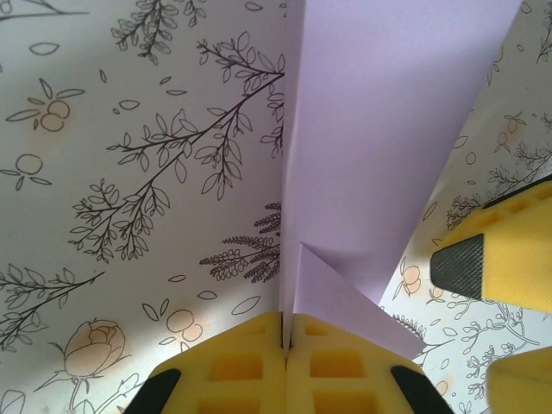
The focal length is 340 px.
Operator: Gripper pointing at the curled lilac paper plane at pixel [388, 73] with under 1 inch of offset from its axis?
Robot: No.
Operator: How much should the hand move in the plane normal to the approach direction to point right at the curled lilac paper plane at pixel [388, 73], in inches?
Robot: 1.3 inches right, 2.5 inches up.
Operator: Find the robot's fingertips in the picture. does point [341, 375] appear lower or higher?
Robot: Lower.
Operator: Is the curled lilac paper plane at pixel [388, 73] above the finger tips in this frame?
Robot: Yes.
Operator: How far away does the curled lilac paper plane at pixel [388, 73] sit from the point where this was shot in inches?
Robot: Approx. 4.3 inches.
